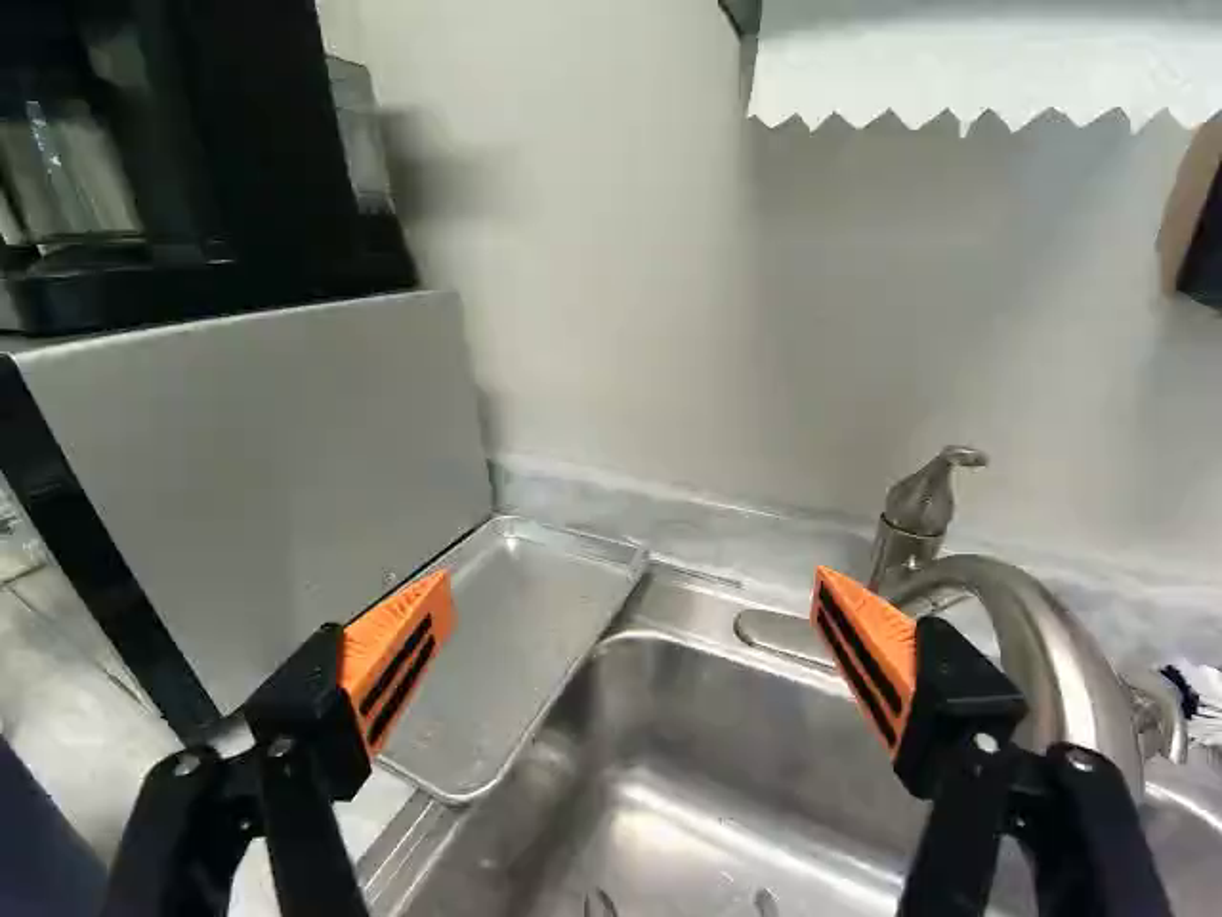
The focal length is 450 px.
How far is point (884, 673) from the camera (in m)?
0.13
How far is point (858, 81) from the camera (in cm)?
21.0
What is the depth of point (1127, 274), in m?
0.33
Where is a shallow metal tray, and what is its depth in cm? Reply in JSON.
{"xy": [541, 587], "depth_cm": 54.6}
